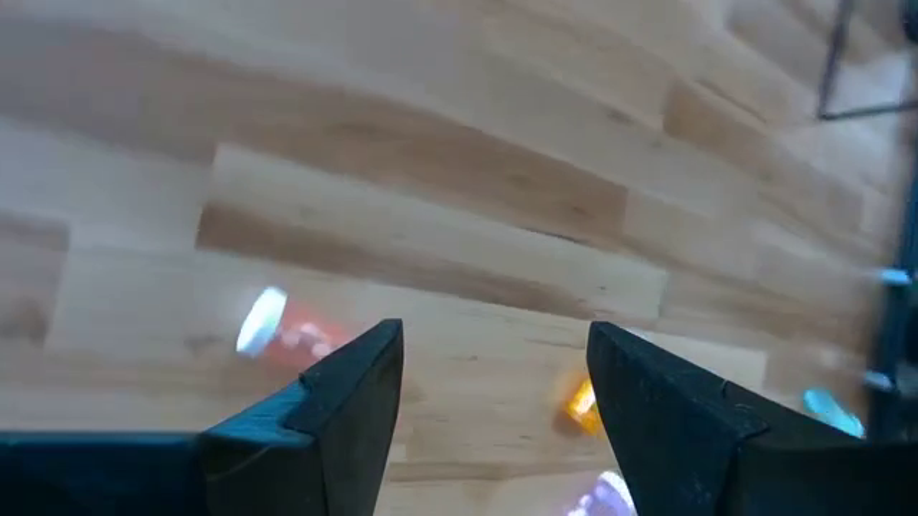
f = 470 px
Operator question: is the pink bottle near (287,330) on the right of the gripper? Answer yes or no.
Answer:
no
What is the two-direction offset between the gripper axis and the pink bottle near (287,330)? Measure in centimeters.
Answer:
8.8 centimeters to the left, 4.4 centimeters down
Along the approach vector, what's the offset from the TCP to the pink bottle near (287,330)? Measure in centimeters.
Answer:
8.7 centimeters
